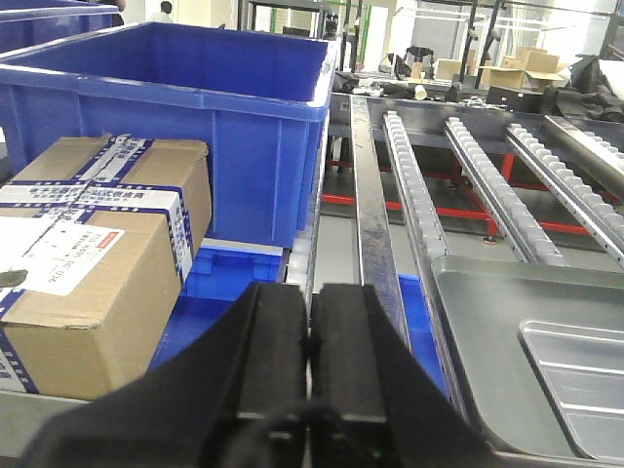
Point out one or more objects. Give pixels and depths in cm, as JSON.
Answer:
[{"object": "taped brown cardboard carton", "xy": [98, 264], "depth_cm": 33.4}]

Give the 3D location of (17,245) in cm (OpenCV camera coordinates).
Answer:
(-20.5, 2.4, 35.0)

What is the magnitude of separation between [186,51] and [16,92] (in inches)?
17.21

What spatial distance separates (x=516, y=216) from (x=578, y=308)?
0.744 feet

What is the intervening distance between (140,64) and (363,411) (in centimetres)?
86.6

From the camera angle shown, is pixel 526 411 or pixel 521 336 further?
pixel 521 336

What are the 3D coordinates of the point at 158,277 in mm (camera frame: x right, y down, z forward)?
(-113, 51, 381)

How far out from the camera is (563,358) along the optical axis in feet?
1.392

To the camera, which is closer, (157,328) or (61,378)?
(61,378)

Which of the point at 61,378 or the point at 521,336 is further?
the point at 521,336

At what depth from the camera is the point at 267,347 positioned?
0.299ft

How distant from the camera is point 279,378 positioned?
0.083m

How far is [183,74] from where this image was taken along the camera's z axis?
90.6 cm

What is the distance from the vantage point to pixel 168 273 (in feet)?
1.331

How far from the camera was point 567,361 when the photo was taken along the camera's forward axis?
0.422 m

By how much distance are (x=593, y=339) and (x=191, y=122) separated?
43.6cm

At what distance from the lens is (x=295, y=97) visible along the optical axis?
0.904m

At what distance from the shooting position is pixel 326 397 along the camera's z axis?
0.256 ft
